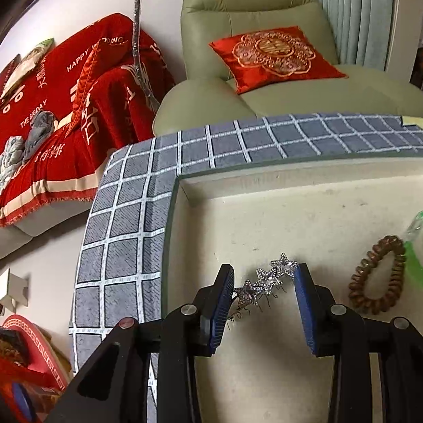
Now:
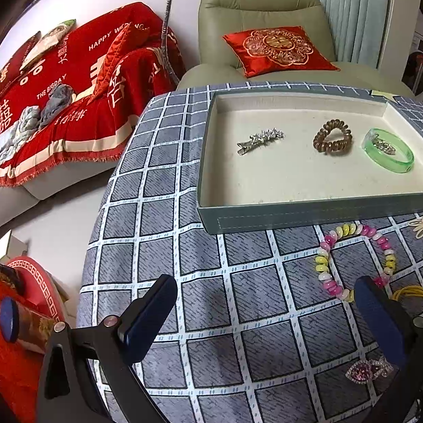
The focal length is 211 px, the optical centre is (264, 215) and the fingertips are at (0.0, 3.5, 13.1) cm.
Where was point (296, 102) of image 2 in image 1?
[314, 173]
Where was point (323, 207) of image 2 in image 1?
out of view
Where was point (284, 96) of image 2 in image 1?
[293, 169]
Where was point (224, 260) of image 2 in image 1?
out of view
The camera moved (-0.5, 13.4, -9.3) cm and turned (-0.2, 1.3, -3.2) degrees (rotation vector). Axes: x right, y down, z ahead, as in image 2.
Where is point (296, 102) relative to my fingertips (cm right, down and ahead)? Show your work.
Same point in image 1: (314, 173)
Lens distortion: too large to triangulate
Depth ≈ 27.9 cm
Right of the camera ≈ 4.8 cm
Down from the camera ≈ -16.8 cm
Offset = (right, down, depth) − fingertips = (4.8, -16.8, 27.9) − (0.0, 3.5, 13.1) = (4.8, -20.3, 14.8) cm
If I closed now, would that point be between the fingertips? no
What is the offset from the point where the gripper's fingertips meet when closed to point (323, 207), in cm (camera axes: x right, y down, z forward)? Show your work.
Same point in image 1: out of view, so can't triangulate
Depth ≈ 15.0 cm
Right of the camera = (x − centre x) × depth ÷ focal length = (323 − 264) × 15.0 ÷ 211 = 4.2 cm
Down from the camera = (y − centre y) × depth ÷ focal length = (207 − 215) × 15.0 ÷ 211 = -0.6 cm
Offset = (right, down, depth) − fingertips = (4.2, -0.6, 15.0) − (0.0, 3.5, 13.1) = (4.2, -4.1, 1.9) cm
If I closed now, would that point be between the fingertips? no
